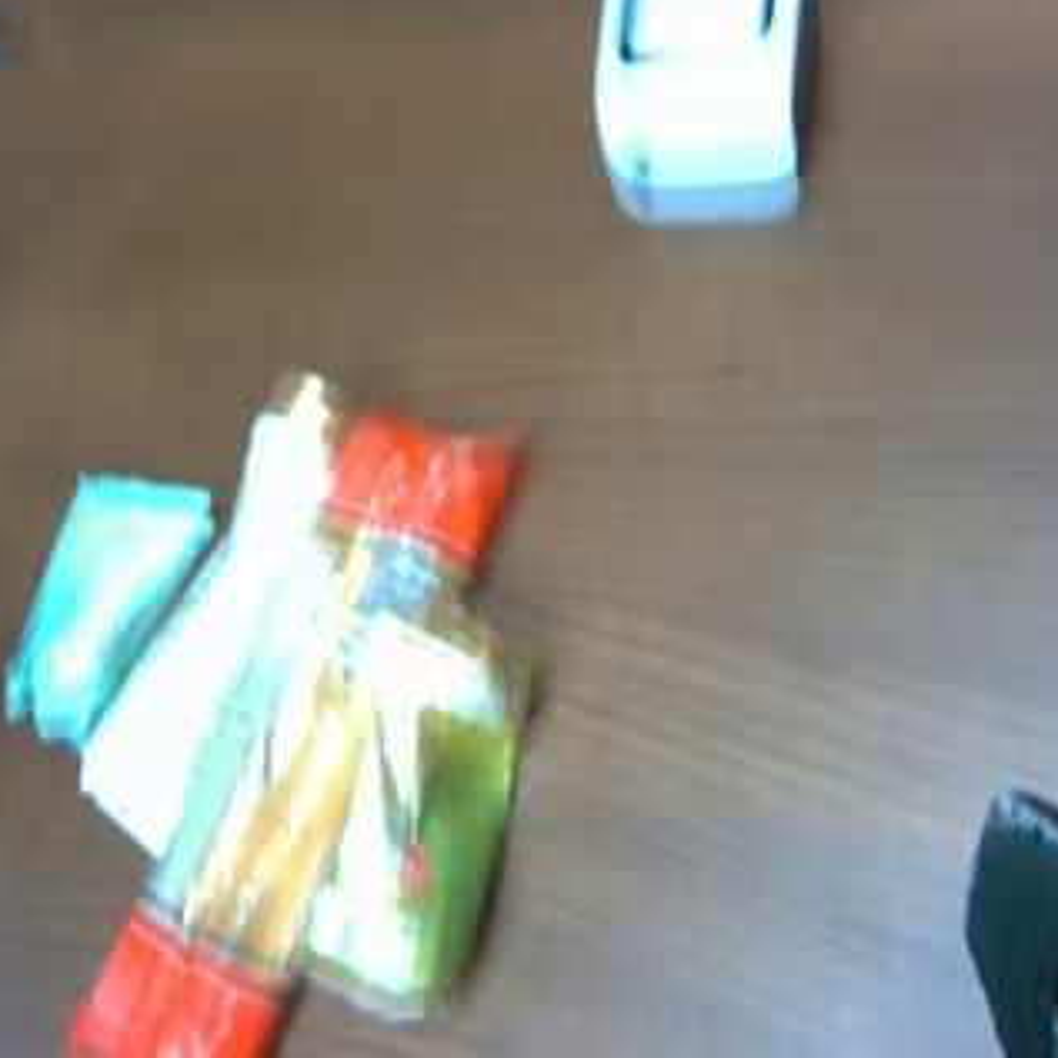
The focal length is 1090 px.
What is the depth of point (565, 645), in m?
0.446
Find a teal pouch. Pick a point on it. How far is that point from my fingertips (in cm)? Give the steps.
Where the fingertips would meet: pixel (438, 850), depth ~ 9.5 cm
Teal pouch: pixel (135, 535), depth ~ 54.9 cm
Forward = object depth - fingertip depth = 54.9 - 9.5 = 45.4 cm
Right of the fingertips ~ -15.5 cm
Down from the fingertips ~ 0.7 cm
Straight-line distance = sqrt(forward**2 + right**2 + down**2) = sqrt(45.4**2 + (-15.5)**2 + 0.7**2) = 48.0 cm
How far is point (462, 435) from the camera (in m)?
0.519
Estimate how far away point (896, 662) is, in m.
0.388
